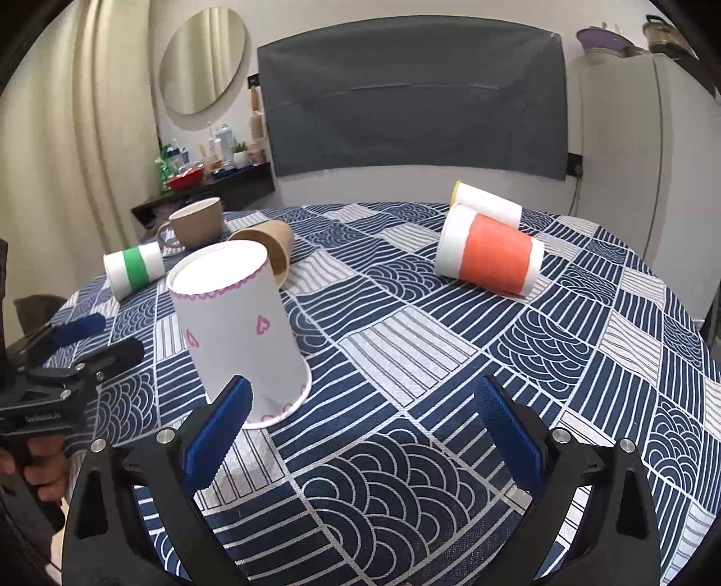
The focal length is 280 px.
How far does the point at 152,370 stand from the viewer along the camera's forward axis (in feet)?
0.612

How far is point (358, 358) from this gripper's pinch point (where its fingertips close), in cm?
6.0

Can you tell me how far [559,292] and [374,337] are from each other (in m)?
0.197

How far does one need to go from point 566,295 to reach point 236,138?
49.71 inches

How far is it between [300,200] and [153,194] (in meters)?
0.787

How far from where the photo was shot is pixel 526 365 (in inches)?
6.46

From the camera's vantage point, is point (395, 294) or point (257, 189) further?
point (257, 189)

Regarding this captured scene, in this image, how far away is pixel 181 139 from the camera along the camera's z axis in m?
0.985

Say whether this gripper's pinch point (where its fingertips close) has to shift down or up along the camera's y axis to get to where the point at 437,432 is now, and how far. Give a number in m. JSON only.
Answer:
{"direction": "down", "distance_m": 0.036}

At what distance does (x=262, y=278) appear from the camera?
12.1cm

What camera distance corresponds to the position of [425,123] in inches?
31.15

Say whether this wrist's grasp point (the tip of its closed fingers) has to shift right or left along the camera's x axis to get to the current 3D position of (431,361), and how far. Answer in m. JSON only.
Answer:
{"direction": "right", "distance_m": 0.047}

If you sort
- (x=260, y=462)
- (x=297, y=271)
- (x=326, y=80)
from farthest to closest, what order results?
1. (x=326, y=80)
2. (x=297, y=271)
3. (x=260, y=462)

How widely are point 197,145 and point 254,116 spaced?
0.345 meters

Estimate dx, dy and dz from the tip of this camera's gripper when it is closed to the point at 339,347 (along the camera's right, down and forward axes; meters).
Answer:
(-0.016, -0.002, 0.070)

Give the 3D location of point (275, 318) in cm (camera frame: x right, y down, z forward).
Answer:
(-4.2, 0.9, 13.3)

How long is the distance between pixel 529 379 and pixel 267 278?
0.559 feet

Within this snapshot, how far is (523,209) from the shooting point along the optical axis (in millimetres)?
419

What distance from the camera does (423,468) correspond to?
4.70 inches

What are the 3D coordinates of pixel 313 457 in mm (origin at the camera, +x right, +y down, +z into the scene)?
(-25, 84, 130)

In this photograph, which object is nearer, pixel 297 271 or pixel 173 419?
pixel 173 419

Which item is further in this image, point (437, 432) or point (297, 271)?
point (297, 271)

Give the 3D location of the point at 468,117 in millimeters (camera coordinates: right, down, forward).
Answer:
(370, -618, 741)

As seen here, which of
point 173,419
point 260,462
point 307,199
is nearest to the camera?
point 260,462

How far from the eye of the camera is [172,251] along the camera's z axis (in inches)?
16.72

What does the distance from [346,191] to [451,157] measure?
0.417 metres

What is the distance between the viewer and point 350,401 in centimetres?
16.0
